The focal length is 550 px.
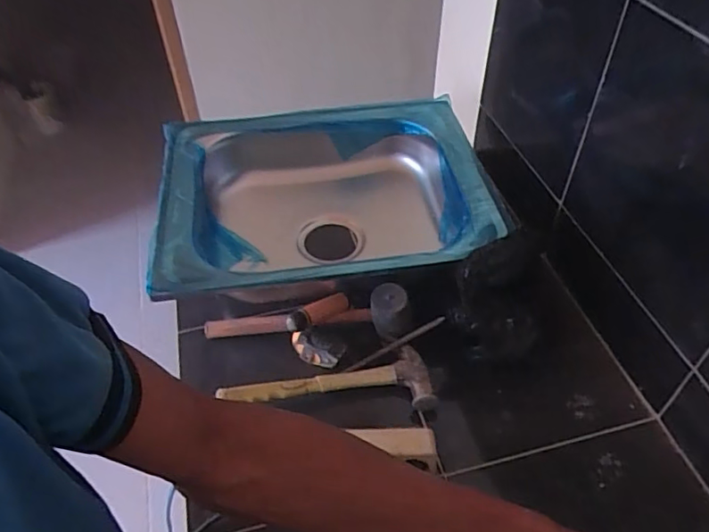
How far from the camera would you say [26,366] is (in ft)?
0.909

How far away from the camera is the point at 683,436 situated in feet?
2.181

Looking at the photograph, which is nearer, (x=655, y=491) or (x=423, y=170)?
(x=655, y=491)

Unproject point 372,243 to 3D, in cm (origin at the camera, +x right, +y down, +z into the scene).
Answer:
(3.4, -4.4, 106.1)

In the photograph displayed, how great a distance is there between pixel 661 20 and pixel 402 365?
0.503 m

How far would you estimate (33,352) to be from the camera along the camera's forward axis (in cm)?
28.4

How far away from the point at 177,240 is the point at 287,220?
27.9cm

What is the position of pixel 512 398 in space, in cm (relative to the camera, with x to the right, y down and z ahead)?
(20.6, 17.2, 71.8)

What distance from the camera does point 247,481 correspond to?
0.367 m

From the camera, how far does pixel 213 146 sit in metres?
1.010

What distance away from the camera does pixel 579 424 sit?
27.79 inches

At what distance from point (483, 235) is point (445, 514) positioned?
0.464m

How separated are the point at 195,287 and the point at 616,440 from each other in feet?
1.853

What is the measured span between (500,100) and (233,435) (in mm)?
977

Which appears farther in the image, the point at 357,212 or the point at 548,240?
the point at 357,212

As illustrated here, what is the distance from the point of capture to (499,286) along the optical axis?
27.44 inches

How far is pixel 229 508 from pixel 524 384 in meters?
0.468

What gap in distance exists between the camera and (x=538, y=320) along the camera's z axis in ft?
2.377

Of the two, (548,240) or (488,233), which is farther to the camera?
(548,240)

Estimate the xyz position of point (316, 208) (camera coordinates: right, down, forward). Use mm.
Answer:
(-73, -109, 1043)

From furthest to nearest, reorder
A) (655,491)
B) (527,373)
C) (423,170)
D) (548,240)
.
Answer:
(423,170) → (548,240) → (527,373) → (655,491)

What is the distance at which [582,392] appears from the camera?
0.727 m

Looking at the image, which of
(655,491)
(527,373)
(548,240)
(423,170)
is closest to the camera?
(655,491)
